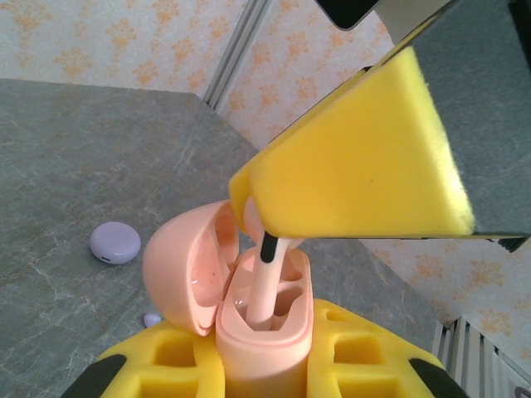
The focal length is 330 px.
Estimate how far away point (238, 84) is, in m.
0.80
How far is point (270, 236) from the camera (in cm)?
6.9
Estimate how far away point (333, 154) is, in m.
0.06
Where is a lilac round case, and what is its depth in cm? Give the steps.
Location: (114, 242)
Endpoints: (90, 243), (140, 243)
Apparent size = 140 - 90 = 50 px
Real size: about 4.8 cm
Distance from the camera = focal length * real size / apparent size = 330 * 4.8 / 50 = 31.7 cm
